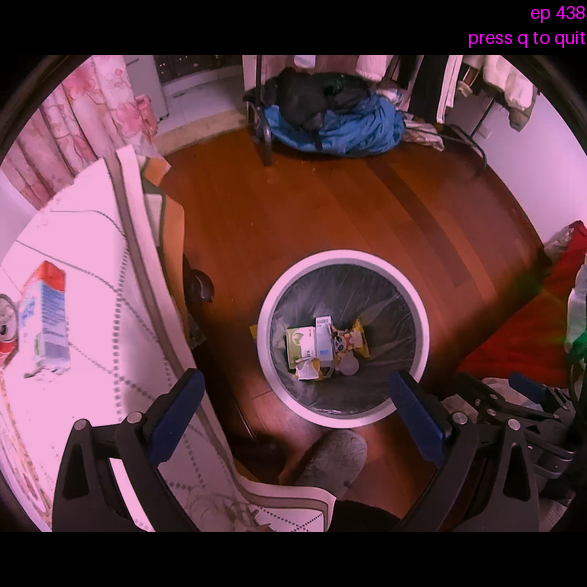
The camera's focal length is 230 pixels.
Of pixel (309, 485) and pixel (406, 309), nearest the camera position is pixel (406, 309).
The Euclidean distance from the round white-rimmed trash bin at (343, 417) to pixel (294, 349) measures 21.3 cm.
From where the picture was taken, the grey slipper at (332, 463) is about 39.8 cm away.
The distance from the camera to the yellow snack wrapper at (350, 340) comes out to 43.8 cm.
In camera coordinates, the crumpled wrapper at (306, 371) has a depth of 43.8 cm.
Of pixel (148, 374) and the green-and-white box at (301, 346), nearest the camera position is pixel (148, 374).
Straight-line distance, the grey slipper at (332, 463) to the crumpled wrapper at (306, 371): 22.4 cm.
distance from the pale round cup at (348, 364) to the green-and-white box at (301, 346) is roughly 10.4 cm
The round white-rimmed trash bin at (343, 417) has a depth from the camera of 26.2 cm.
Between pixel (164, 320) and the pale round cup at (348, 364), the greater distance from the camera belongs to the pale round cup at (348, 364).
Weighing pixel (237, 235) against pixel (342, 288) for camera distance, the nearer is pixel (342, 288).
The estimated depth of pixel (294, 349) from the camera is 45.8 cm.
